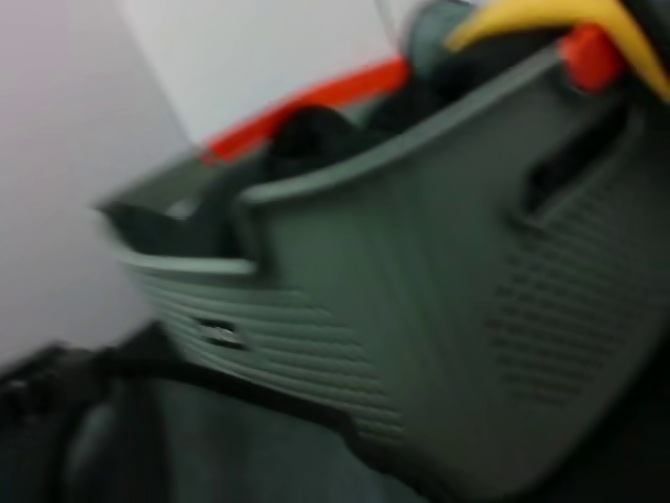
The distance from the camera to the spot at pixel (148, 28) is 86 cm.
The spot at pixel (32, 135) appears at a camera distance of 77 cm.
Along the camera's viewing axis, the spot at pixel (236, 56) is 79 cm out.
The range from the camera to the spot at pixel (65, 41) is 79 cm.
The camera is separated from the spot at pixel (20, 147) by 76 cm.
The distance separating the spot at pixel (20, 147) and the spot at pixel (32, 135) is roughly 2 cm.
The photo places the spot at pixel (43, 300) at a depth of 77 cm.
The spot at pixel (61, 179) is at a depth of 79 cm.
